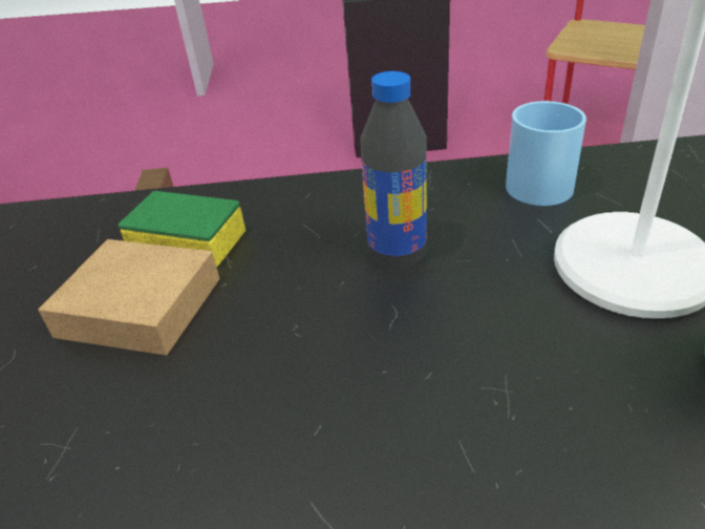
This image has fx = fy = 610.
- Between the mug @ (545, 152) and the box @ (132, 296), which is further from where the shot was taken?
= mug
- I'm trying to tell which is farther from the camera, the spot at pixel (85, 223) or the spot at pixel (467, 287).
= spot at pixel (85, 223)
- The spot at pixel (199, 177) closer than 60 in to the lens?
= no
